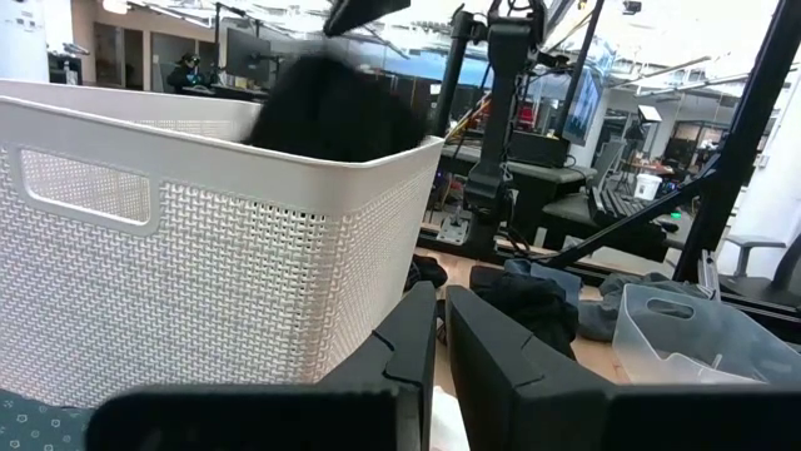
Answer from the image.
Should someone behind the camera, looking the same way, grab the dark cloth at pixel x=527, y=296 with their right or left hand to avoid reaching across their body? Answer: right
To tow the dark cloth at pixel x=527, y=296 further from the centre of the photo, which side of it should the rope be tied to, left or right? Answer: right
